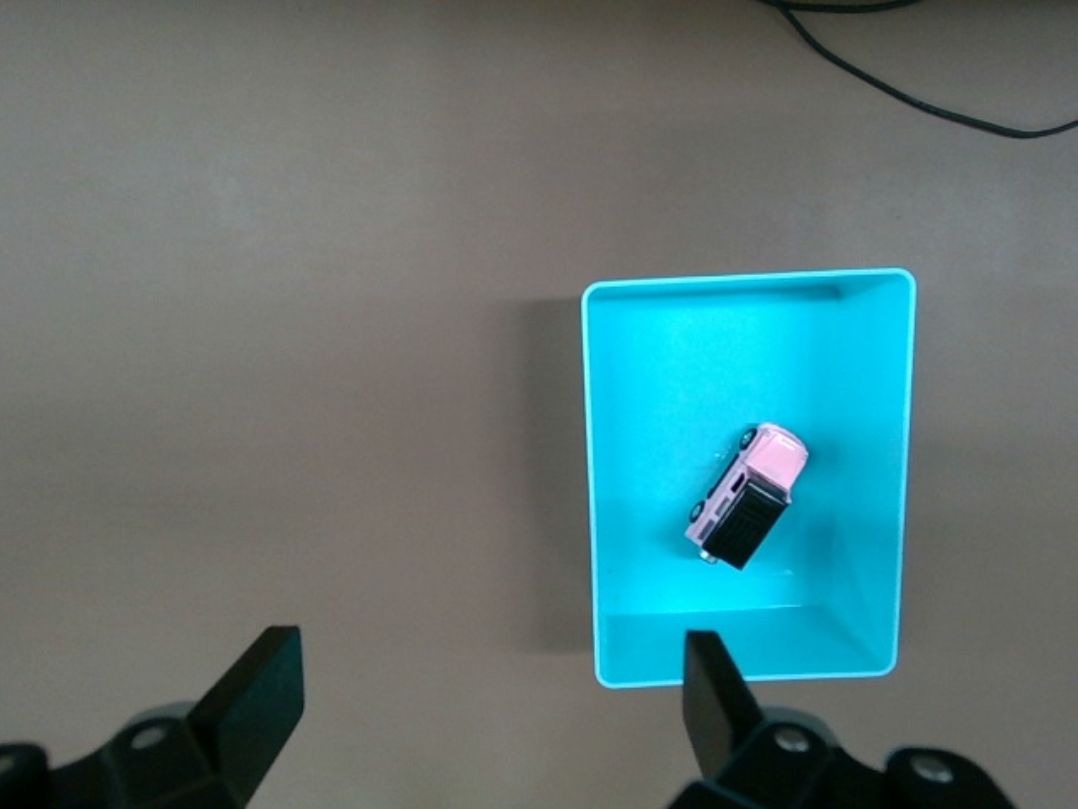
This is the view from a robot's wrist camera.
[request] If you measured the pink jeep toy with a tape, what would you get along its longest side, in inches? Digits only.
[reply] 5.2
[request] How far is the turquoise bin located at (694, 361) to the pink jeep toy located at (747, 501), in inches? Digits only.
[reply] 5.1
[request] I'd like to know the width of the pink jeep toy. Report lengths in inches. Digits only.
[reply] 2.3
